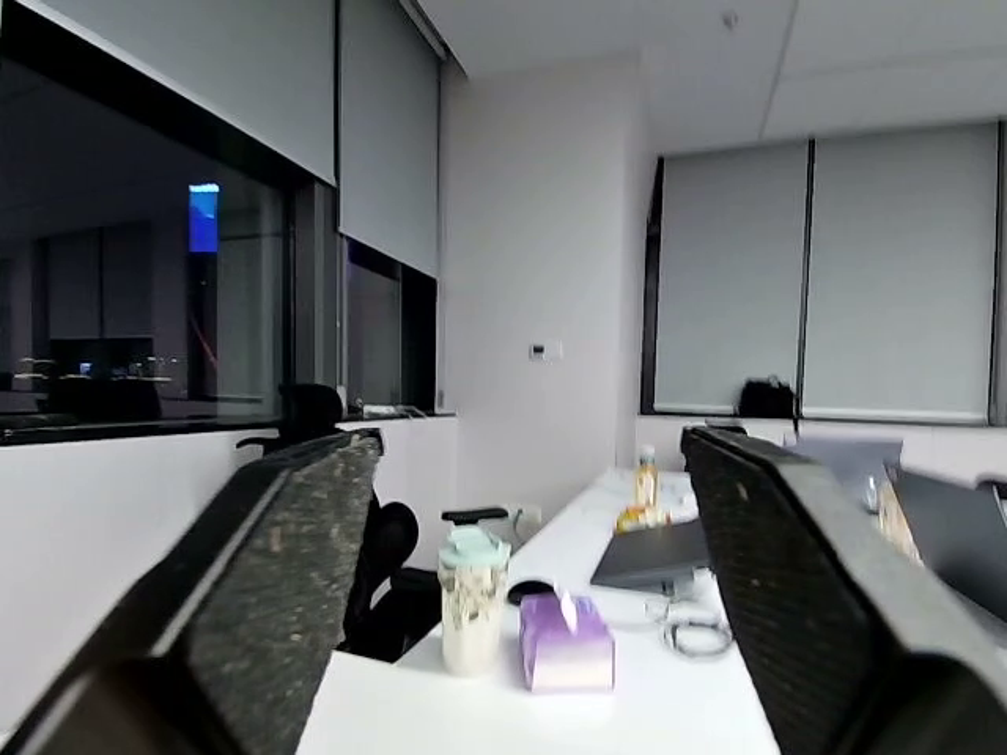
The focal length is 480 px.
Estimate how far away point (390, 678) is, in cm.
54.0
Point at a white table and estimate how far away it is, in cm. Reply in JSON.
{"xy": [660, 716], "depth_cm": 49.5}
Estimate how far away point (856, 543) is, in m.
0.06
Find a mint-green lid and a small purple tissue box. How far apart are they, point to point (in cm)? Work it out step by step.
Mint-green lid: pixel (474, 548), depth ~ 56.0 cm
Small purple tissue box: pixel (567, 645), depth ~ 52.7 cm
Gap across the image ~ 14.4 cm
Depth gap = 56.0 - 52.7 = 3.3 cm
Straight-line distance = sqrt(gap across the image**2 + depth gap**2) = sqrt(14.4**2 + 3.3**2) = 14.8 cm
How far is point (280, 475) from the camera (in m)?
0.07
